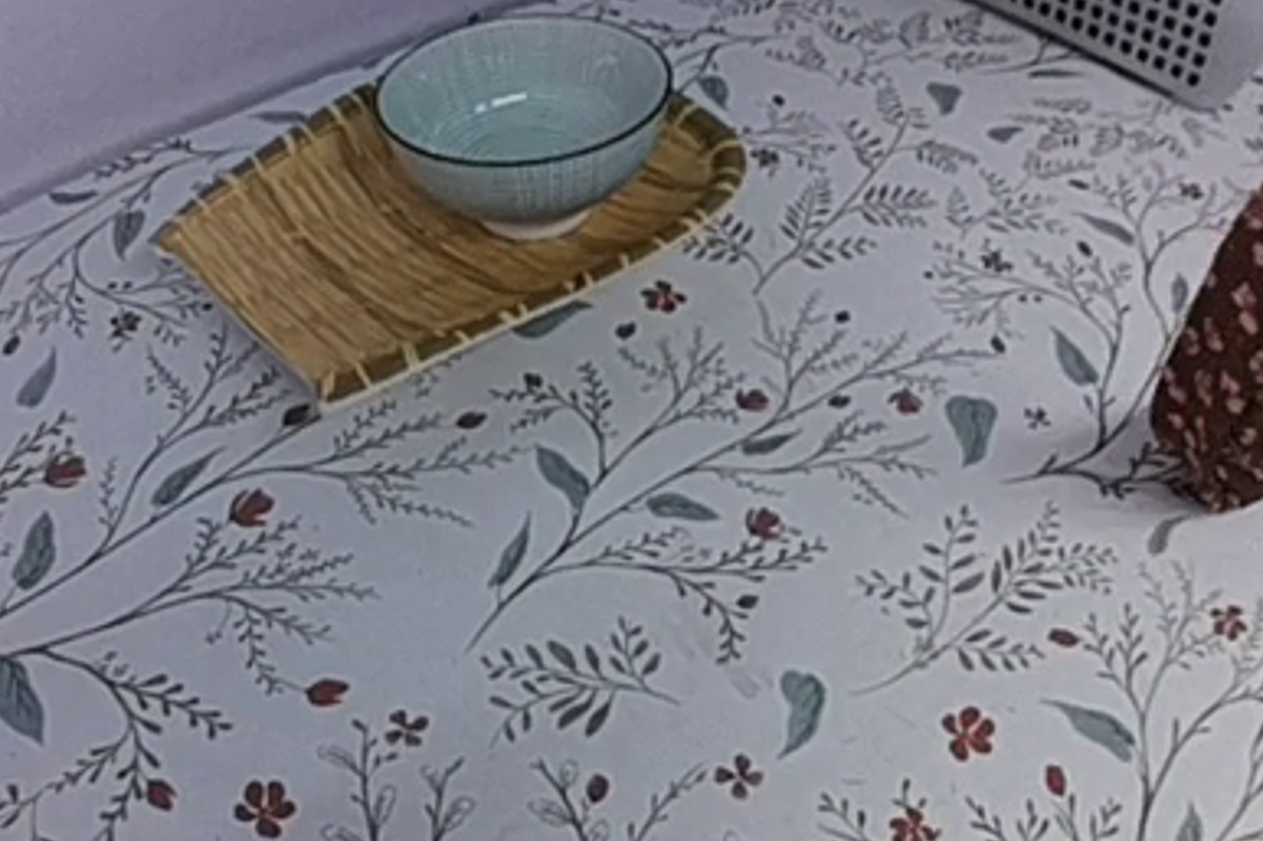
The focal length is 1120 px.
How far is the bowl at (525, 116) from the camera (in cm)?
41.9
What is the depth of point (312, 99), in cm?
52.1
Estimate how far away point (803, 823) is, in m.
0.28
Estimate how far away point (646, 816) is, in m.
0.28
